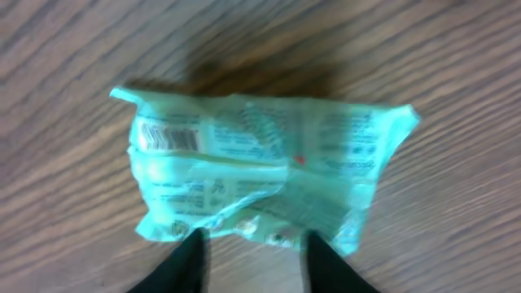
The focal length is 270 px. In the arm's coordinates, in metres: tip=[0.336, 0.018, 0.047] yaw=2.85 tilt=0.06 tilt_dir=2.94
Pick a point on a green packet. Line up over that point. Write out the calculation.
Green packet: pixel (238, 182)
Spot straight below the gripper: (252, 170)
Error right in the image ~ -0.008 m
Error up in the image ~ 0.011 m (as if seen from straight overhead; perspective puts the point's pixel below the landing spot)
Image right, in the arm's axes = (cos(yaw), sin(yaw)) = (cos(2.85), sin(2.85)) = (-0.958, 0.287)
Image up, in the arm's axes = (-sin(yaw), cos(yaw)) = (-0.287, -0.958)
Move = error right * image right + error up * image up = -0.008 * (-0.958, 0.287) + 0.011 * (-0.287, -0.958) = (0.005, -0.013) m
Target = tip + move = (0.336, 0.018) + (0.005, -0.013) = (0.341, 0.005) m
Distance to move = sqrt(0.005**2 + (-0.013)**2) = 0.014 m
Lined up before moving (within 0.02 m)? 0.014 < 0.02, so yes
